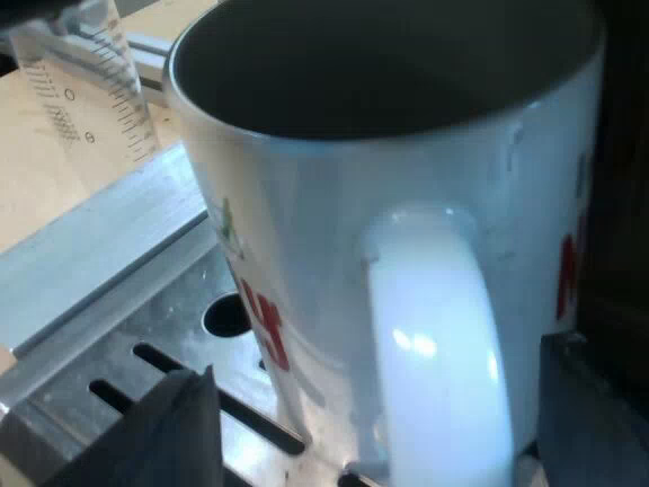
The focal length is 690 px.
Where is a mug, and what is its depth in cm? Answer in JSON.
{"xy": [358, 178], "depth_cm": 10.1}
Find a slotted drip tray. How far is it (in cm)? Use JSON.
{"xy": [192, 325], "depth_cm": 21.0}
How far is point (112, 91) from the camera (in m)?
0.303
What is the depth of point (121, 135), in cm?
31.9
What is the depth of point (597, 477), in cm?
10.0
